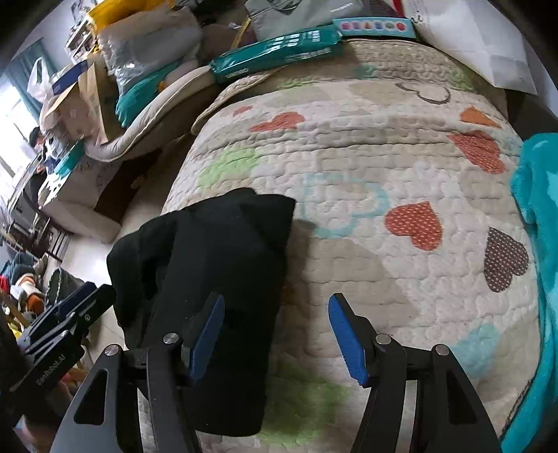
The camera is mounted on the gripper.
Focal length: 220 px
The pants at 216,258 nearer to the lens than the quilt at 366,244?
yep
The surface at 213,115: more than 90 cm from the lens or not?
nope
checking depth order, the surface at 103,263 or the surface at 445,146 nearer the camera?
surface at 445,146
Is the surface at 413,175 nearer to the camera than the surface at 359,358, or the other way round?
surface at 359,358
Which is the more faraway one, the surface at 158,270 or the surface at 239,84?
surface at 239,84
